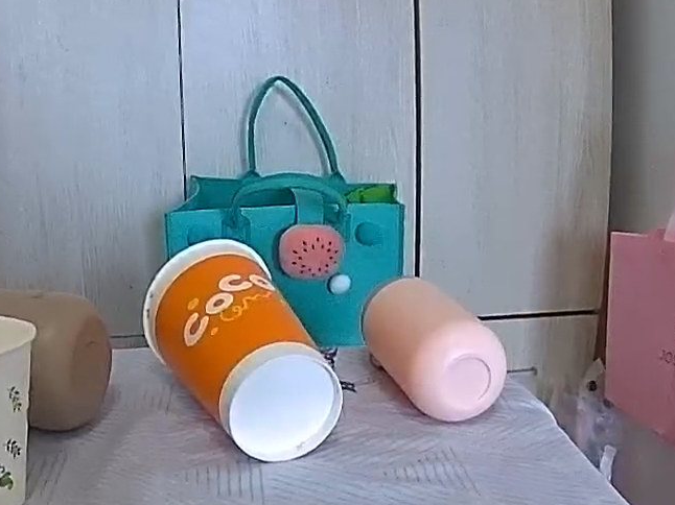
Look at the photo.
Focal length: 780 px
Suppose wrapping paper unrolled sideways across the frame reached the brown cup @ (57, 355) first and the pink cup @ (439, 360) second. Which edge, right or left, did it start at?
left
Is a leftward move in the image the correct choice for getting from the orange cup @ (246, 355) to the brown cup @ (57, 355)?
yes
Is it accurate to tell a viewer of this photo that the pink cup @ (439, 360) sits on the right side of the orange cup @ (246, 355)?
yes
